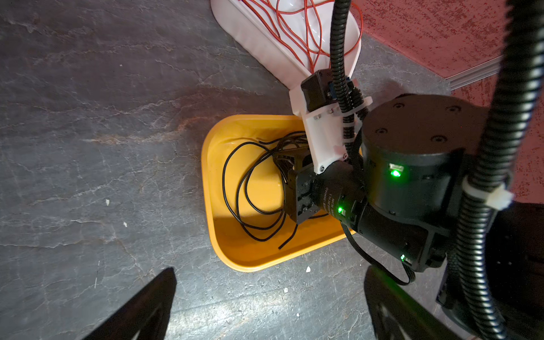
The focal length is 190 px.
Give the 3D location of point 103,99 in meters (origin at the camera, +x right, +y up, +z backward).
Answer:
(-0.189, 0.073, -0.217)

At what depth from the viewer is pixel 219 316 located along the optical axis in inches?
9.77

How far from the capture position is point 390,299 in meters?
0.075

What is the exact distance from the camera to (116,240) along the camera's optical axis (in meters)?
0.209

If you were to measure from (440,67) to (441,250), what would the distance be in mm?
728

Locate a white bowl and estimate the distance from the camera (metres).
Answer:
(265, 50), 0.274 metres

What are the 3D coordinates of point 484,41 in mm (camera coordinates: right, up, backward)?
(572, 316, -509)

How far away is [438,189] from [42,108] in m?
0.342

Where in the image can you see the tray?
(235, 258)

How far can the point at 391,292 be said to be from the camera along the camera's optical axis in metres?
0.075

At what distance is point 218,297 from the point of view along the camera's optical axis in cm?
24.9

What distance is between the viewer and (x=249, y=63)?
0.306 meters

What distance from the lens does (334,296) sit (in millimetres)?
335

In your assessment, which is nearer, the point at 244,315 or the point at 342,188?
the point at 342,188

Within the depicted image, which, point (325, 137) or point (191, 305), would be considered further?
point (191, 305)

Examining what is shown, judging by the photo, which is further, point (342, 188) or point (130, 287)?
point (130, 287)

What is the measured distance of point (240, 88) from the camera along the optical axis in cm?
29.4

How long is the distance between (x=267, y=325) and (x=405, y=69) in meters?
0.645

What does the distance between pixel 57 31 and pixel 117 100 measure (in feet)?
0.272
